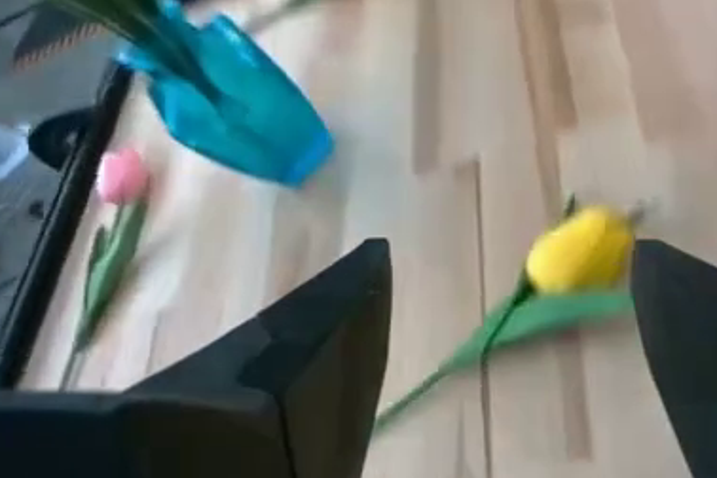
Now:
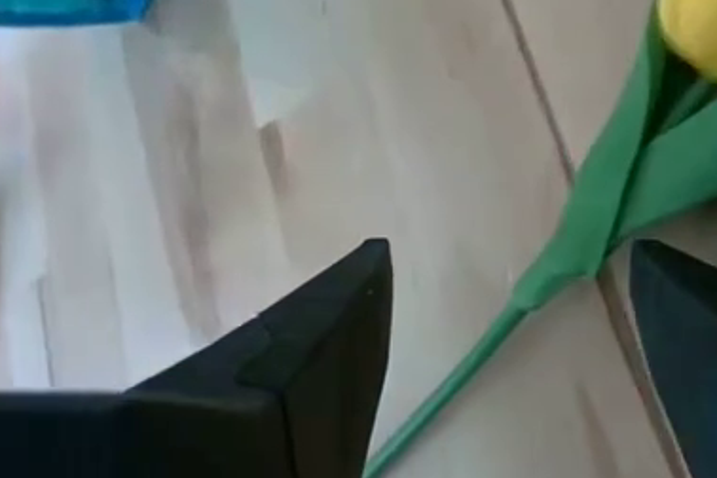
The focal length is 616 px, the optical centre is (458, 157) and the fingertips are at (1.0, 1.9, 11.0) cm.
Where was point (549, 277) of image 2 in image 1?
[456, 358]
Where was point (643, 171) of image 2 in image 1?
[507, 320]
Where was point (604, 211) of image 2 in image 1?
[488, 333]
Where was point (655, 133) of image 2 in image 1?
[516, 306]
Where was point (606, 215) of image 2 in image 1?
[487, 334]
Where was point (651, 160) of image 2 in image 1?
[511, 316]
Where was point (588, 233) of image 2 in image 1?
[479, 341]
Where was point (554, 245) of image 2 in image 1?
[466, 344]
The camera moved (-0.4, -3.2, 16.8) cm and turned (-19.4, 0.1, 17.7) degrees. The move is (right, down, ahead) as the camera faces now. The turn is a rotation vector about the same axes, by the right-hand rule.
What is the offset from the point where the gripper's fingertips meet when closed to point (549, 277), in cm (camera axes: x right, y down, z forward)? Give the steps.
In image 1: (456, 358)
Lens distortion: small
Without the rotation = (456, 358) rotated by (19.4, -0.1, -17.7) degrees = (482, 138)
Parallax in y = 138 − 277 = -139 px
Pixels from centre = 138 − 157 = -19 px
Depth = (focal length × move down − pixels from centre × move ahead) ÷ parallax = (616 × (-3.2) − (-19) × 16.8) ÷ (-139) = (-1971.2 − (-319.2)) ÷ (-139) = -1652 ÷ (-139) = 11.9 cm
Right of the camera = (x − centre x) × depth ÷ focal length = (549 − 458) × 11.9 ÷ 616 = 1.8 cm
Down from the camera = (y − centre y) × depth ÷ focal length = (277 − 157) × 11.9 ÷ 616 = 2.3 cm
Offset = (right, down, depth) − fingertips = (1.8, 2.3, 11.9) − (1.0, 1.9, 11.0) = (0.8, 0.4, 0.9) cm
Is that point where the fingertips would close? maybe
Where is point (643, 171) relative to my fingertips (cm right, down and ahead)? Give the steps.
In image 1: (507, 320)
Lens distortion: small
Without the rotation = (507, 320) rotated by (19.4, -0.1, -17.7) degrees = (519, 89)
Parallax in x = 519 − 643 = -124 px
Pixels from centre = 519 − 458 = 61 px
Depth = (focal length × move right − pixels from centre × move ahead) ÷ parallax = (616 × (-0.4) − 61 × 16.8) ÷ (-124) = (-246.4 − 1024.8) ÷ (-124) = -1271.2 ÷ (-124) = 10.3 cm
Right of the camera = (x − centre x) × depth ÷ focal length = (643 − 458) × 10.3 ÷ 616 = 3.1 cm
Down from the camera = (y − centre y) × depth ÷ focal length = (171 − 157) × 10.3 ÷ 616 = 0.2 cm
Offset = (right, down, depth) − fingertips = (3.1, 0.2, 10.3) − (1.0, 1.9, 11.0) = (2.1, -1.7, -0.7) cm
Is that point where the fingertips would close? no
